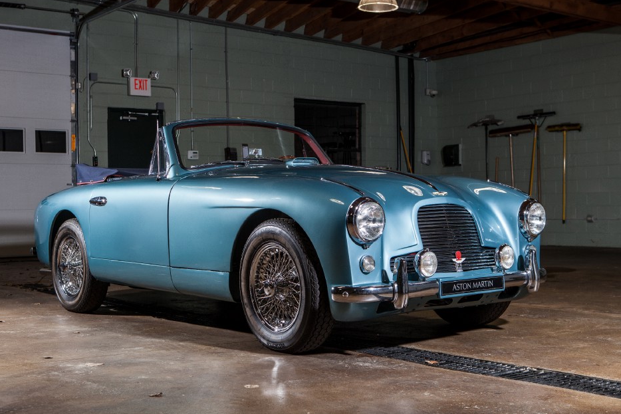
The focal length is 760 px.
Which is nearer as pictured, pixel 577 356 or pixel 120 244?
pixel 577 356

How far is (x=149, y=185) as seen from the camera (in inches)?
181

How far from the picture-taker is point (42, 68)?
11037 millimetres

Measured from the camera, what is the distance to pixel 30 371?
11.0 ft

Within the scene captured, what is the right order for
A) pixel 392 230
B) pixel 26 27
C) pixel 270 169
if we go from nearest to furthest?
pixel 392 230 → pixel 270 169 → pixel 26 27

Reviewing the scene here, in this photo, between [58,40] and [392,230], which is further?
[58,40]

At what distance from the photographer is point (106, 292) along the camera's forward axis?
17.2 feet

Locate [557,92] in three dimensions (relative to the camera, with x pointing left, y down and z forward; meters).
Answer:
(-4.57, -2.12, 13.95)

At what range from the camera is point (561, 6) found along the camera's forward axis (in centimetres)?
1117

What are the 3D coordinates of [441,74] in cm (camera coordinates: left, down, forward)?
(-283, -285, 1625)

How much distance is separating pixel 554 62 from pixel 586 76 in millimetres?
733

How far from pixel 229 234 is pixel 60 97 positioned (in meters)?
8.17

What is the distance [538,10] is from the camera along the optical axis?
12.3 meters

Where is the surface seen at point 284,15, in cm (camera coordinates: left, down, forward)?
(44, -333, 1314)

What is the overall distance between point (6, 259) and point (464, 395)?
9121mm

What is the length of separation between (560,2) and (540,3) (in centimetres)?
43

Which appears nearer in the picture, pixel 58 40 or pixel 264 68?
pixel 58 40

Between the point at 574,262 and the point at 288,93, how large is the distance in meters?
6.69

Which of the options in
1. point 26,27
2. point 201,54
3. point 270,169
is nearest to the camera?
point 270,169

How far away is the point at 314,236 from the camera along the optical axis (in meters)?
3.46

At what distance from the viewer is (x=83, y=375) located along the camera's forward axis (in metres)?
3.23

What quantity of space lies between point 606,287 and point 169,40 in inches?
342

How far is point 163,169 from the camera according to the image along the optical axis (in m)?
4.65
